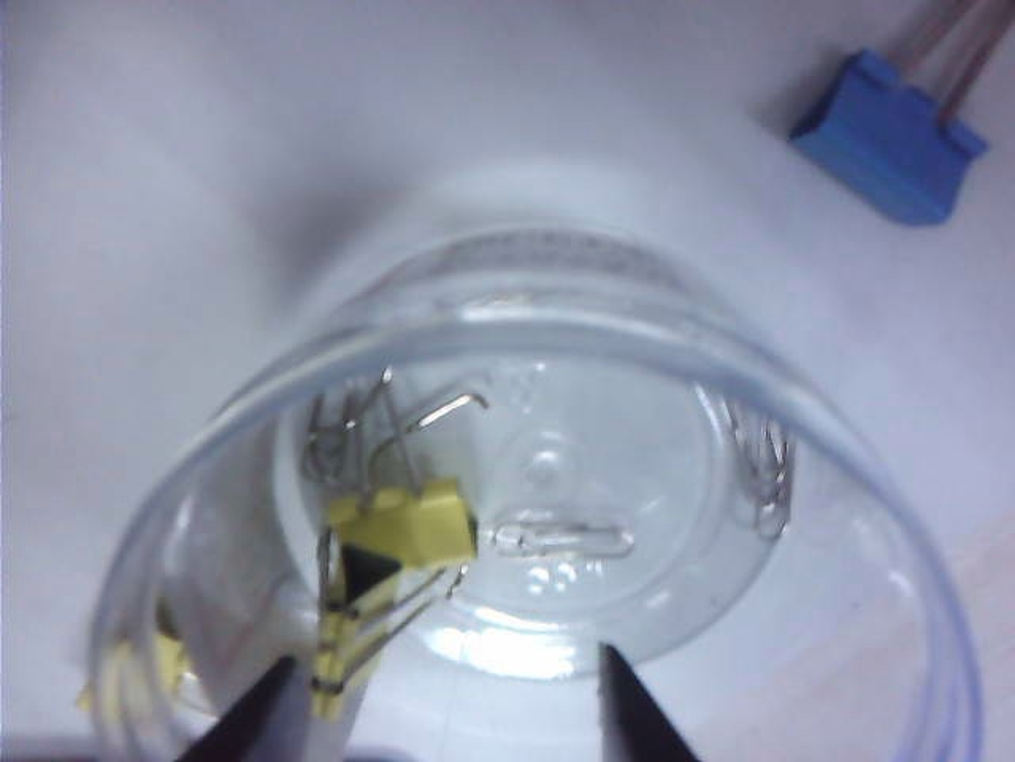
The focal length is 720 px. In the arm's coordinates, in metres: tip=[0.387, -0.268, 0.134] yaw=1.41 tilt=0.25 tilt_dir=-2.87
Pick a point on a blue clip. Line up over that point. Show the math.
Blue clip: pixel (873, 130)
Where the gripper would land: (502, 506)
Gap right in the image ≈ 0.057 m
Gap up in the image ≈ 0.070 m
Image right, in the arm's axes = (cos(yaw), sin(yaw)) = (cos(1.41), sin(1.41)) = (0.160, 0.987)
Image up, in the arm's axes = (-sin(yaw), cos(yaw)) = (-0.987, 0.160)
Move = gap right × image right + gap up × image up = 0.057 × (0.160, 0.987) + 0.070 × (-0.987, 0.160) = (-0.060, 0.067) m
Goal = tip + move = (0.387, -0.268) + (-0.060, 0.067) = (0.327, -0.201) m
Distance to move = √((-0.060)² + 0.067²) = 0.090 m
Lined up before the move (within 0.02 m)? 0.090 ≥ 0.02, so no
